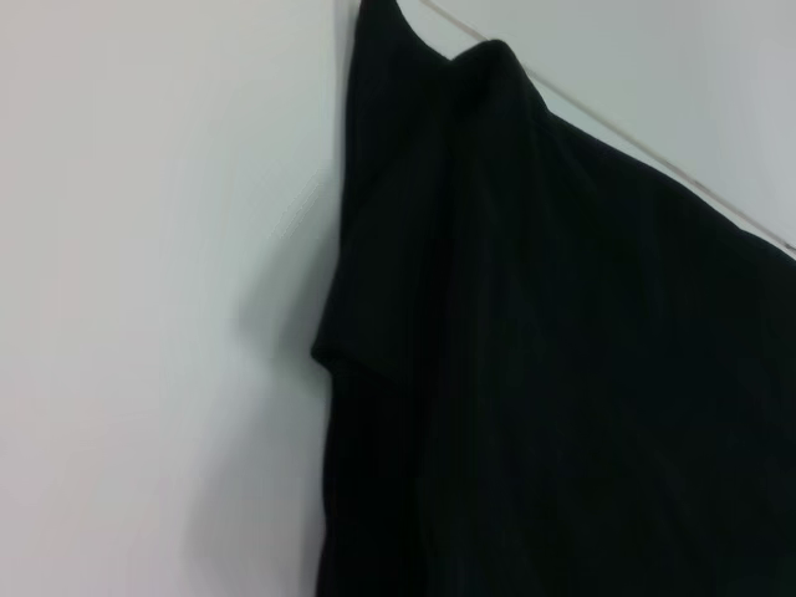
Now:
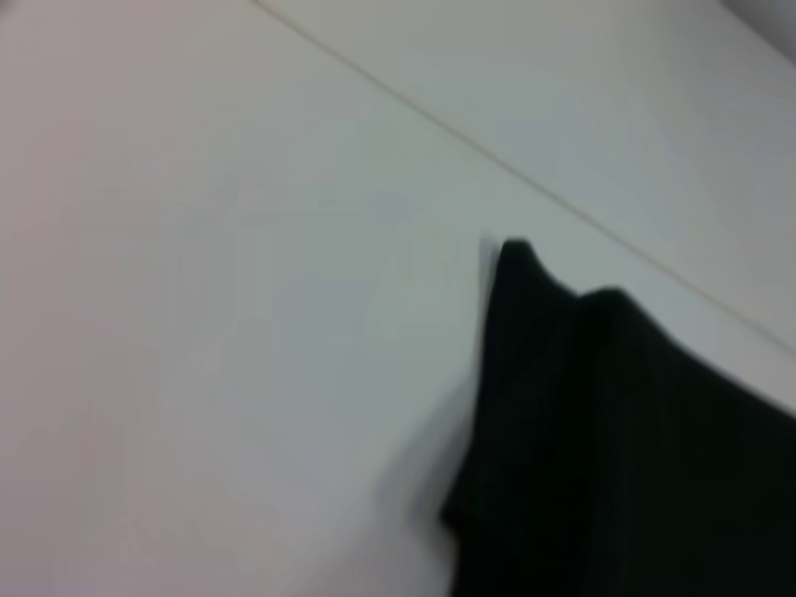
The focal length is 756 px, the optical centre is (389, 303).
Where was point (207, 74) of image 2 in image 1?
out of view
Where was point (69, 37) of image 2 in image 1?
out of view
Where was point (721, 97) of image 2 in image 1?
out of view
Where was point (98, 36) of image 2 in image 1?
out of view
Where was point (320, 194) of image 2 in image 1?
out of view
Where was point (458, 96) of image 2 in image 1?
out of view
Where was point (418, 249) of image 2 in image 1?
out of view
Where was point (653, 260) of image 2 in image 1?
out of view
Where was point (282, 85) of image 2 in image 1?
out of view
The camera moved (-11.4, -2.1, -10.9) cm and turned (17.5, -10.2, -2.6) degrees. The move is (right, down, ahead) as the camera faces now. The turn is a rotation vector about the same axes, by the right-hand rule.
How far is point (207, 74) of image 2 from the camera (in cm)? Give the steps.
Match in image 1: out of view, so can't triangulate
Estimated depth: about 29.3 cm
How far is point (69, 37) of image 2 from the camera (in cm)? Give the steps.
Match in image 1: out of view, so can't triangulate
Estimated depth: about 26.2 cm
